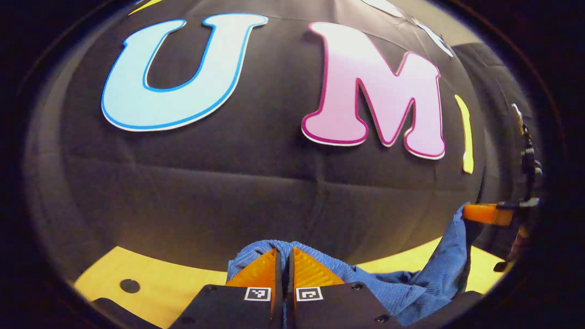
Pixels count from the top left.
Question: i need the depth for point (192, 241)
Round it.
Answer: 10in.

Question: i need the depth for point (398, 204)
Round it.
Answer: 13in.

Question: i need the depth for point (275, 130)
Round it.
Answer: 10in.

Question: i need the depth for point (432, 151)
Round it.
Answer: 12in.

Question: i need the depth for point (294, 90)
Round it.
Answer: 10in.

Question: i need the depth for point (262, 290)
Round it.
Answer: 2in.

